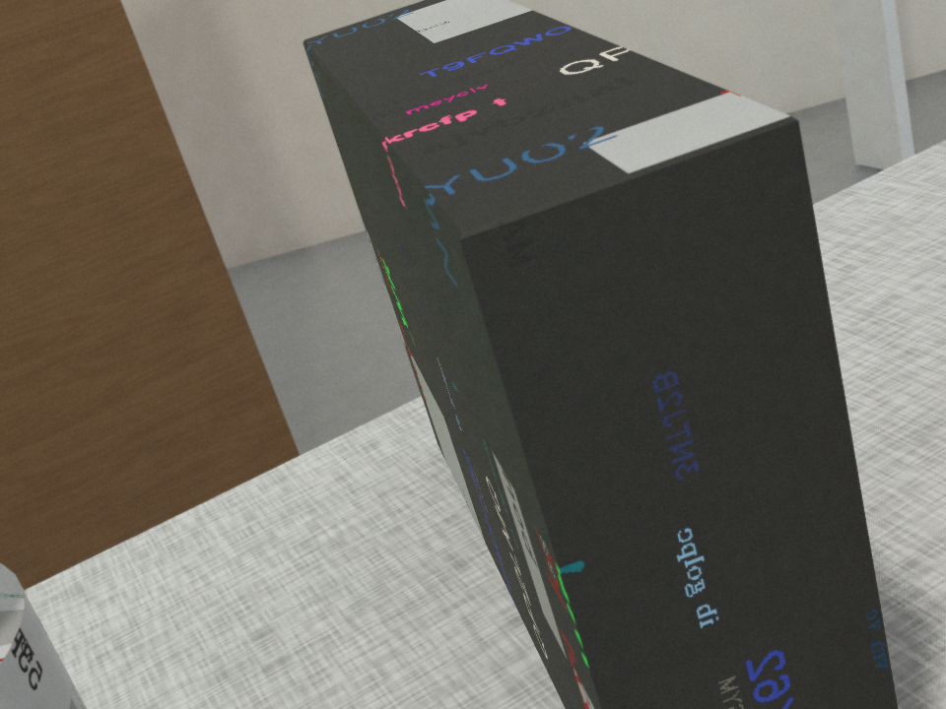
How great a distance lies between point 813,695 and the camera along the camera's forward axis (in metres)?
0.24

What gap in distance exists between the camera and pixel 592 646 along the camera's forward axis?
8.79 inches

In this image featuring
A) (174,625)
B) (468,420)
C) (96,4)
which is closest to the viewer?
(468,420)

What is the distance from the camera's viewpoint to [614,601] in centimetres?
22.1

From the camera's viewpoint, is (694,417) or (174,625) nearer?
(694,417)

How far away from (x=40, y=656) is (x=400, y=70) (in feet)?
0.55

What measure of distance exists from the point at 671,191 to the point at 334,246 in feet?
10.13

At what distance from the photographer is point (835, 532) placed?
227mm

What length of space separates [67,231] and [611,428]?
5.439ft

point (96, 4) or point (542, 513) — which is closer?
point (542, 513)

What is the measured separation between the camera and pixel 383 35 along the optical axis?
13.96 inches

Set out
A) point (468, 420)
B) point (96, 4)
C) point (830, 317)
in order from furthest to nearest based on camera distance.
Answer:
1. point (96, 4)
2. point (468, 420)
3. point (830, 317)

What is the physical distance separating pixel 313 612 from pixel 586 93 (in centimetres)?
20.3

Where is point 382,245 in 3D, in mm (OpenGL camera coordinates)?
(-26, 31, -360)

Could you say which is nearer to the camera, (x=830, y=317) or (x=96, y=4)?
(x=830, y=317)

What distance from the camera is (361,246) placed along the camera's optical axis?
10.460 feet

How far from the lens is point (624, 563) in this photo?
218 mm

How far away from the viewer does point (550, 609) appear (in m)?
0.26

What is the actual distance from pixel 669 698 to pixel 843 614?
0.04 meters

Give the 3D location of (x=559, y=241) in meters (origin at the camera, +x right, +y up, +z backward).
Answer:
(0.013, 0.018, -0.193)

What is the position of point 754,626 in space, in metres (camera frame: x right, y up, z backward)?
(0.052, -0.050, -0.230)

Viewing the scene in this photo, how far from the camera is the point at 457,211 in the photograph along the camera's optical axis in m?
0.20

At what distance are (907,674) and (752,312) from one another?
0.428ft
